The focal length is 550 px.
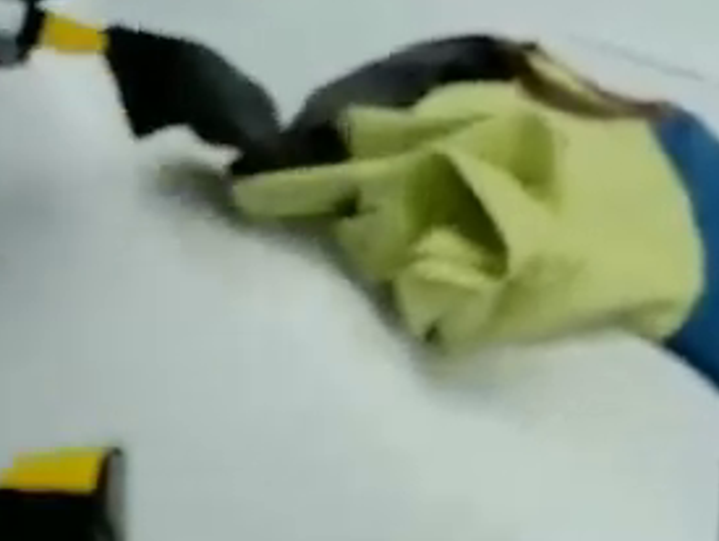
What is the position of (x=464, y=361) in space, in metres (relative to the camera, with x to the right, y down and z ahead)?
(0.042, 0.038, 0.222)

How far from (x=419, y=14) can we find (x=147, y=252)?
1.396 feet

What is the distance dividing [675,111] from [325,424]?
311mm

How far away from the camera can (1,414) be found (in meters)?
0.23

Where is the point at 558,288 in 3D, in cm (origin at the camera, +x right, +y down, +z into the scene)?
(8.3, 0.9, 22.0)

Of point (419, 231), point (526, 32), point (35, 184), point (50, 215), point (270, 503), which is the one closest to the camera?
point (270, 503)

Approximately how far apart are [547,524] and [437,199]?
0.458 ft

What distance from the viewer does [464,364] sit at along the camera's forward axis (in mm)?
221

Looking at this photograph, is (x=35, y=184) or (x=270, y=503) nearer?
(x=270, y=503)

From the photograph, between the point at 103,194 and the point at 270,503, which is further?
the point at 103,194

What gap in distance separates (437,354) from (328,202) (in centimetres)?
10.1

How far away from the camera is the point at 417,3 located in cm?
60.1

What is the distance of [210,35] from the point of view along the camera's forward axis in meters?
0.63

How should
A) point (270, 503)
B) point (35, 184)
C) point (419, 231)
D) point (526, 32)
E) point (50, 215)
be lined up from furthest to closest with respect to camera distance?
point (526, 32) > point (35, 184) > point (50, 215) > point (419, 231) > point (270, 503)

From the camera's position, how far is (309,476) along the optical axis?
0.637ft

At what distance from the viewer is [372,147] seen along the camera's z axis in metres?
0.29

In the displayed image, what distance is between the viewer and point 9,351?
10.30 inches

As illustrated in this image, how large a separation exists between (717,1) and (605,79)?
343mm

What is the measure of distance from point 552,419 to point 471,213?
92 millimetres

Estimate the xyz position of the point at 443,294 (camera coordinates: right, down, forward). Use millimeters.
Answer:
(32, 9, 212)

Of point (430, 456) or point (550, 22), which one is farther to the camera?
point (550, 22)

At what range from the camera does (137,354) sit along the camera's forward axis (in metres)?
0.25

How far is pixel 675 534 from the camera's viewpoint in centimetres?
14.9
